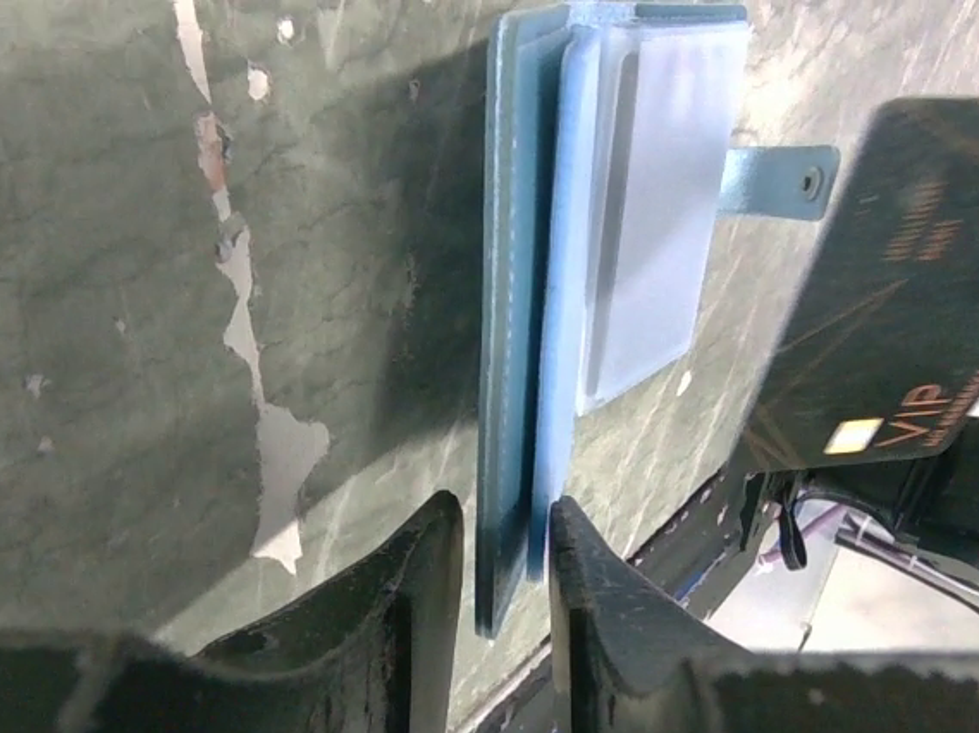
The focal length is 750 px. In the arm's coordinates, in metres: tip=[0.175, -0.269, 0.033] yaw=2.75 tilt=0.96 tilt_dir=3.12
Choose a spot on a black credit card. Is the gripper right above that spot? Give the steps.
Black credit card: pixel (909, 326)
Spot straight below the gripper: (504, 504)
Gap right in the picture ≈ 0.051 m
Gap up in the picture ≈ 0.036 m
Picture right, in the arm's axes = (cos(yaw), sin(yaw)) = (cos(2.75), sin(2.75)) = (-0.924, 0.382)
Picture up, in the arm's axes = (-sin(yaw), cos(yaw)) = (-0.382, -0.924)
Move = gap right · picture right + gap up · picture up = 0.051 · (-0.924, 0.382) + 0.036 · (-0.382, -0.924) = (-0.061, -0.014) m
New position = tip + move = (0.175, -0.269) + (-0.061, -0.014) = (0.114, -0.283) m
Distance to move = √((-0.061)² + (-0.014)²) = 0.063 m
Lined up (within 0.02 m)? 0.063 ≥ 0.02, so no
